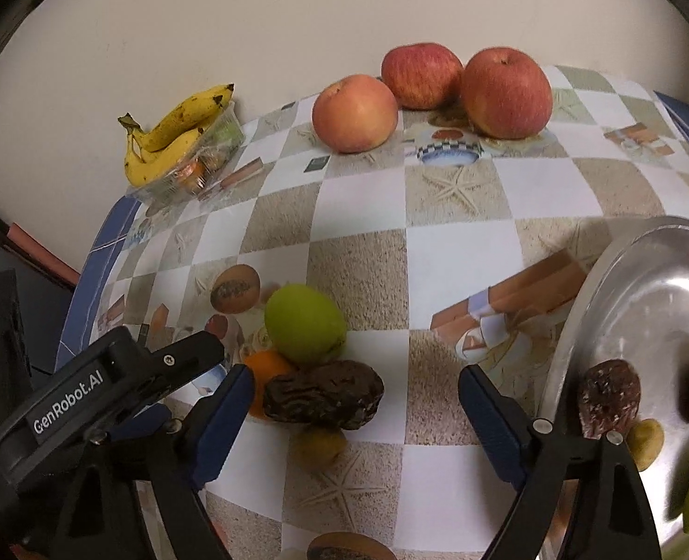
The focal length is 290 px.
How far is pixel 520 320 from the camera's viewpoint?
0.409 feet

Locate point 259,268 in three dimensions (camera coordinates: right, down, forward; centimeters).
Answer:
(-6.2, -0.9, 20.4)

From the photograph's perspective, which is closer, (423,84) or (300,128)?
(423,84)

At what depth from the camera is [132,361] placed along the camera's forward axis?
73mm

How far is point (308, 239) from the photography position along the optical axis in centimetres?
19.6

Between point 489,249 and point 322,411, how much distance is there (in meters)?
0.120

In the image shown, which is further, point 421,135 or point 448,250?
point 421,135

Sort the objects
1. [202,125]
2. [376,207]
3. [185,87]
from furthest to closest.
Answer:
1. [185,87]
2. [202,125]
3. [376,207]

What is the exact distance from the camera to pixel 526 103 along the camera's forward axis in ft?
0.456

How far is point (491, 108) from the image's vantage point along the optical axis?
15.6 cm

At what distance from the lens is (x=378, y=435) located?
0.128 meters

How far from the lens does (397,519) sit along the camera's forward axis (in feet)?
0.338

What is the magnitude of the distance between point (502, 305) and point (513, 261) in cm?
2.6

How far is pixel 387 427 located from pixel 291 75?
0.388 metres

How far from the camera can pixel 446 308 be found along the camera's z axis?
0.143 metres

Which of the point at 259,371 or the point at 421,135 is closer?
the point at 259,371

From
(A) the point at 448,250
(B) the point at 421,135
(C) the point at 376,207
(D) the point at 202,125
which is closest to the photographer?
(A) the point at 448,250

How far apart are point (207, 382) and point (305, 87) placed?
35.4 cm

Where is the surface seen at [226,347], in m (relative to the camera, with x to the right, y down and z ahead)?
(-0.084, 0.048, 0.188)

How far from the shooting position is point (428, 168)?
0.613 ft

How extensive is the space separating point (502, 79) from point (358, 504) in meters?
0.274

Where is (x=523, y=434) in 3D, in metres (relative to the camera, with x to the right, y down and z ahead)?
(0.050, 0.043, 0.060)

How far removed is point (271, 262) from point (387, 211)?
8.9cm
